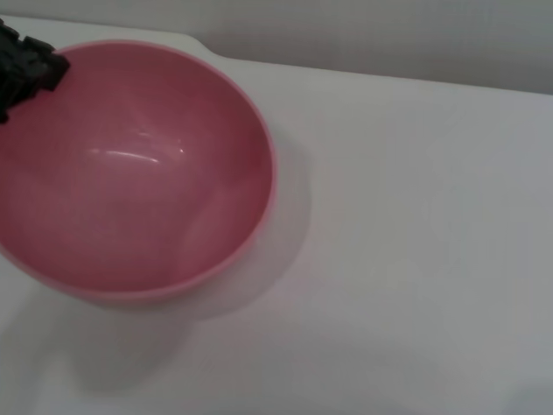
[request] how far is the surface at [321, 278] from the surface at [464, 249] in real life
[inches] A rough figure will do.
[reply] 3 inches
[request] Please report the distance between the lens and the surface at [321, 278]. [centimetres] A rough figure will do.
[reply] 30 centimetres
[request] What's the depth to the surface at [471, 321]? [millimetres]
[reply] 271 millimetres
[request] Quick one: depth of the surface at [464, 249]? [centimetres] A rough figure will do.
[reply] 30 centimetres
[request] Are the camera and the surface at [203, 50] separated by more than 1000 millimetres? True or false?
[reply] False
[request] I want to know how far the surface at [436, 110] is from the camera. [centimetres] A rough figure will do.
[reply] 37 centimetres
